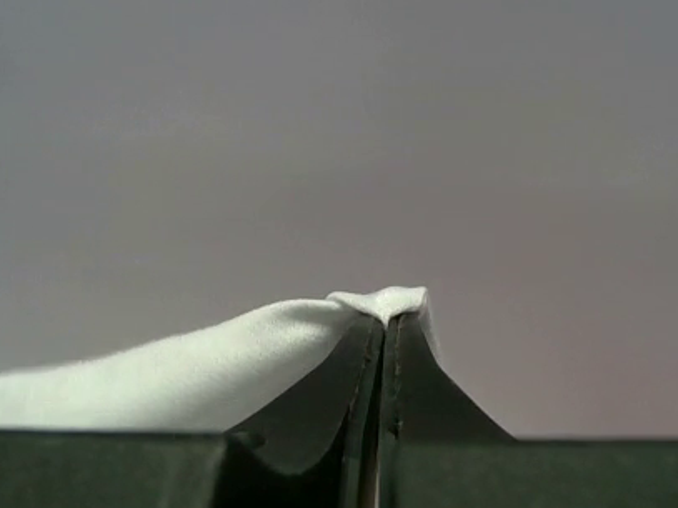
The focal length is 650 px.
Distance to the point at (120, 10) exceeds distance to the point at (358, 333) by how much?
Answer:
0.221 m.
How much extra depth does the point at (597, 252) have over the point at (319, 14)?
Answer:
0.066 m.
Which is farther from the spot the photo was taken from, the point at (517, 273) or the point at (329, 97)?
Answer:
The point at (517, 273).
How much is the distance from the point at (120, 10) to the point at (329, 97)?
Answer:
0.113 m.
